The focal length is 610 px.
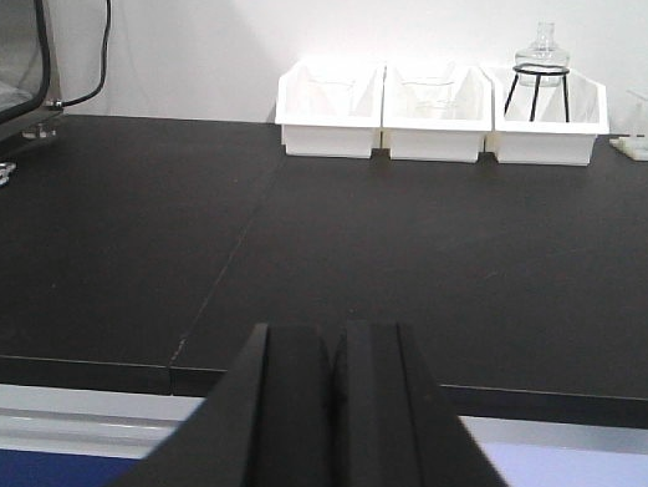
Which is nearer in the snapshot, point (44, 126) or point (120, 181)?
point (120, 181)

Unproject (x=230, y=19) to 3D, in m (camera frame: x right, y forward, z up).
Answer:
(-0.159, 1.041, 0.384)

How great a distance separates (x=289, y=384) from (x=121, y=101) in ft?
3.667

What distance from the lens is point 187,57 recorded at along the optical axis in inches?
42.35

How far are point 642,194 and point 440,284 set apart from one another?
15.07 inches

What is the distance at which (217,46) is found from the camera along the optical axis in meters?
1.064

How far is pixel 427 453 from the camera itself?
8.0cm

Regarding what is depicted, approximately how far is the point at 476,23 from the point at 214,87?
1.536ft

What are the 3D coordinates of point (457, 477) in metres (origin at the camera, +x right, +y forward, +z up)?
(0.016, 0.075, -0.028)

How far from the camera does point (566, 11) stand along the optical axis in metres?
0.989

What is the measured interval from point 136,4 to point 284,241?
25.19 inches

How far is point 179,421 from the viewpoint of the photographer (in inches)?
18.52

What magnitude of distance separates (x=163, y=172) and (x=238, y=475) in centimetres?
79.7

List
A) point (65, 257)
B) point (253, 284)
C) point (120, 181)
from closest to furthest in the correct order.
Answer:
point (253, 284) → point (65, 257) → point (120, 181)

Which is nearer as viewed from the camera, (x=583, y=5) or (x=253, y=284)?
(x=253, y=284)

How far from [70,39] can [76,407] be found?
0.813 meters

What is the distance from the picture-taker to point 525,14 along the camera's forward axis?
0.995 meters

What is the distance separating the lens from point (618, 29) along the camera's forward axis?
0.994m

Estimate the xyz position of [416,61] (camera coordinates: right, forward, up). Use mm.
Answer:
(160, 1045, 314)

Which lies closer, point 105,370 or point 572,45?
point 105,370

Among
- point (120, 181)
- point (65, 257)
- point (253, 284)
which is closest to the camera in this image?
point (253, 284)

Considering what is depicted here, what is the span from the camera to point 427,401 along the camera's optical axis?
92mm

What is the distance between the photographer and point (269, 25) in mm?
1040
